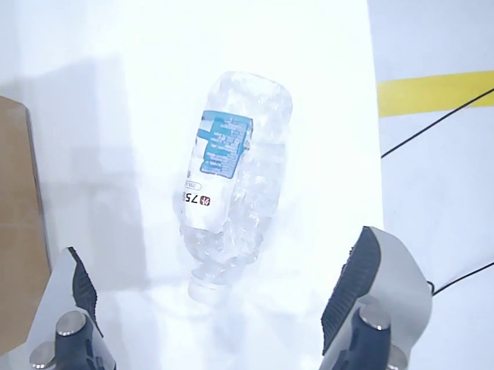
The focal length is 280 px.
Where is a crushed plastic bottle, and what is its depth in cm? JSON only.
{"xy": [238, 160], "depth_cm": 20.3}
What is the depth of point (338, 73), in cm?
23.7
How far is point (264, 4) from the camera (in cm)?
24.0
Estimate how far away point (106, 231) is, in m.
0.284
